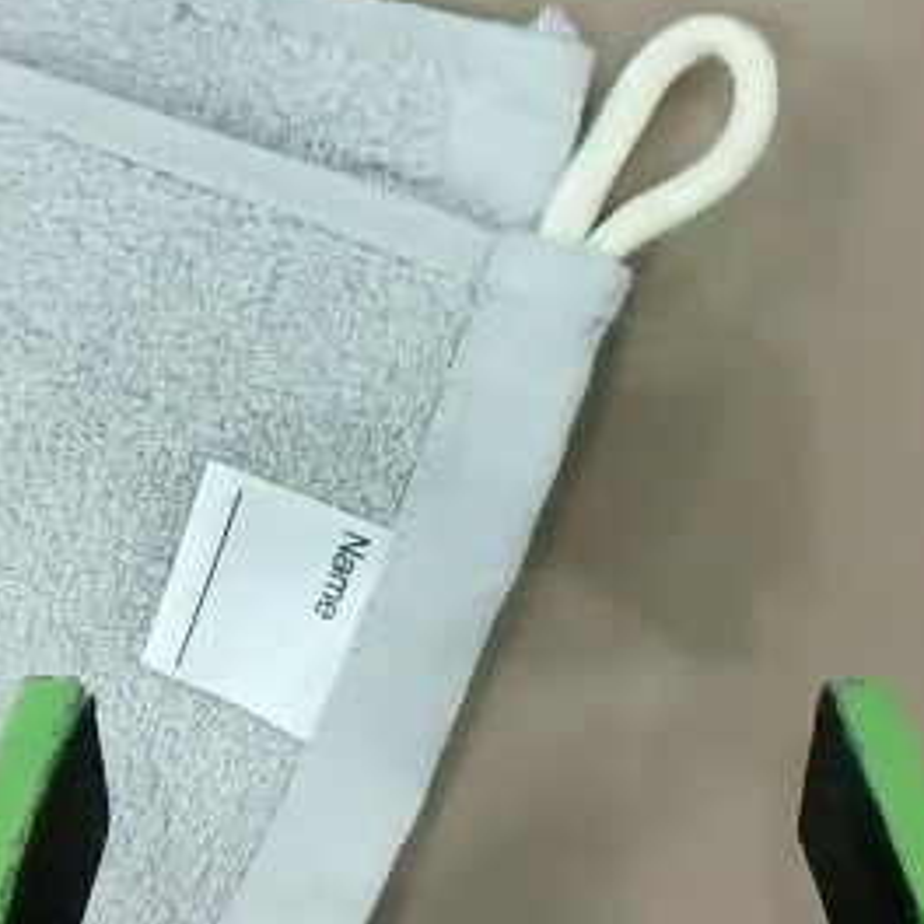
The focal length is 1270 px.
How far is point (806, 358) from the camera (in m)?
0.16
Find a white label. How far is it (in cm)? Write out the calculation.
Pixel: (267, 582)
Opposite edges: (172, 565), (351, 636)
Apparent size = √((351 - 172)² + (636 - 565)²) = 193 px
True size ≈ 2.7 cm
Distance from the camera = focal length · true size / apparent size = 1270 · 2.7 / 193 = 17.8 cm
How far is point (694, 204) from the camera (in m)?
0.16
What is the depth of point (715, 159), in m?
0.15
